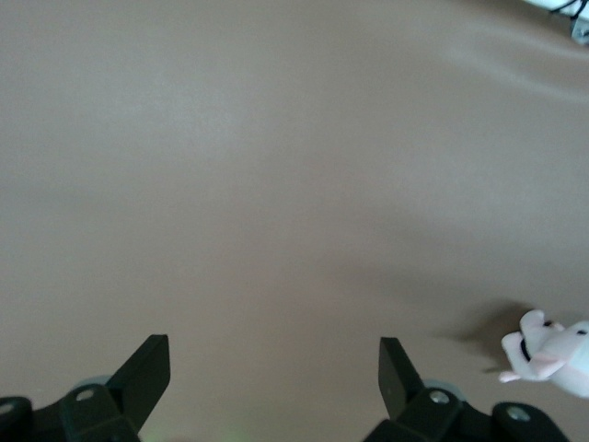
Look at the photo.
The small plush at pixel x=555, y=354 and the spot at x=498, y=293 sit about five inches from each other.
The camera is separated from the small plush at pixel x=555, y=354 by twenty-two inches.
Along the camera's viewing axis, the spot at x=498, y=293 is twenty-five inches out.
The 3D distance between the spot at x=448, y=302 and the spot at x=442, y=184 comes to eight inches.
